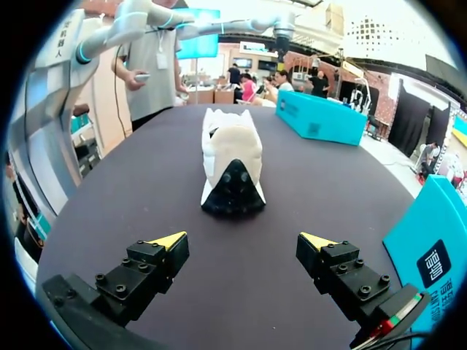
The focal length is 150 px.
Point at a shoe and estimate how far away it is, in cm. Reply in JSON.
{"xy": [232, 147], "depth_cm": 16.8}
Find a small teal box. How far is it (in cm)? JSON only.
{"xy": [317, 118], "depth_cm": 44.6}
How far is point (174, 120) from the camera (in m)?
0.591
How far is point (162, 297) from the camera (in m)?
0.108
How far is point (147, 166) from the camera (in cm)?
29.7
